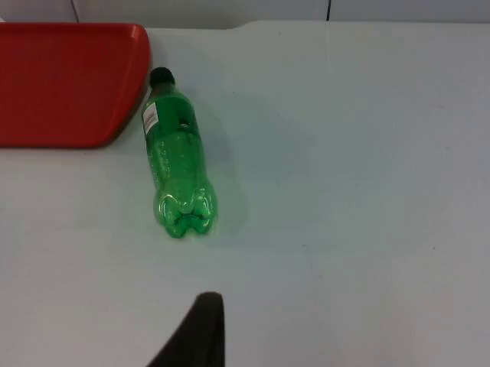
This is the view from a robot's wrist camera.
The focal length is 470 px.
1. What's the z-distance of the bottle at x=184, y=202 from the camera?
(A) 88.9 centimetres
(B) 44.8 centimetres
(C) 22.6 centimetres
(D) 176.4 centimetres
(B)
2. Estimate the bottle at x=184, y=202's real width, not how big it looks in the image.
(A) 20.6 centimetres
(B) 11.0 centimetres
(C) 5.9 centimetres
(C)
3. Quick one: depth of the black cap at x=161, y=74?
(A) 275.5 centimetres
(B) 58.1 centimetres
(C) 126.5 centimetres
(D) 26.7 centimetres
(B)
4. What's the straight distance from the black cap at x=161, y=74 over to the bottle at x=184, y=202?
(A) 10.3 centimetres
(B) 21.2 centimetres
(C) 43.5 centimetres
(B)
